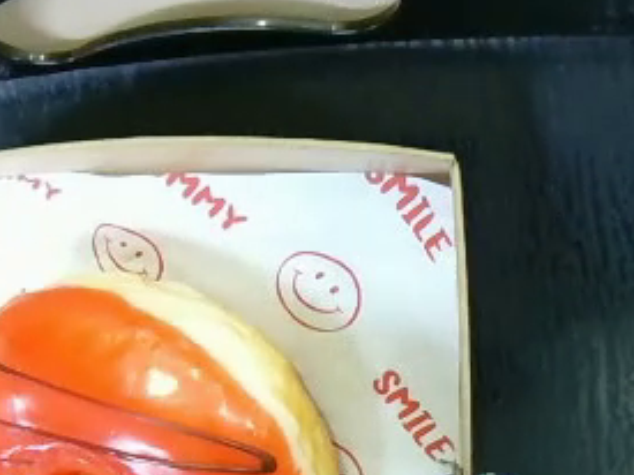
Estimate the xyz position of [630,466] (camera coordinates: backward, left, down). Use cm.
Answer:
(-17.4, -7.0, 5.2)

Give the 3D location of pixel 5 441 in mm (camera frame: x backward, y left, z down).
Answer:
(-170, 69, 42)

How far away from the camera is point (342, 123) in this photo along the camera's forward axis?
6.27 inches

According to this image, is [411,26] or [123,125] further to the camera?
[123,125]

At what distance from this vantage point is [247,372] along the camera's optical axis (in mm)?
152

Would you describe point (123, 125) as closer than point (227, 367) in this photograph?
No

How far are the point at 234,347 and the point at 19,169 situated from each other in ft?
0.22

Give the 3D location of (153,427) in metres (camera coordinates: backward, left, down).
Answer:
(-0.153, 0.031, 0.035)

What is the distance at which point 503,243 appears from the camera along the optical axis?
0.528ft

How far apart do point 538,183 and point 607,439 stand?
0.06m

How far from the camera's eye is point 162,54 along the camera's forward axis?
0.17 meters

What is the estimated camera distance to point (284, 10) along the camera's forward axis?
15.4 centimetres

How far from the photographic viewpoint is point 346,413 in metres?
0.16

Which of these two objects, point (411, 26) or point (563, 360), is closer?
point (411, 26)

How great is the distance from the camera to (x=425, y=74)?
0.15 metres

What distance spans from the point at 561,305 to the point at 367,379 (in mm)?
42

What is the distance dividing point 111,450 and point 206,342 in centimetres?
3.1

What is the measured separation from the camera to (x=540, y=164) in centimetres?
15.3

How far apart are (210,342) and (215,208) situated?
0.083ft

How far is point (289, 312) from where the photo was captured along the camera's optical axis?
6.26 inches
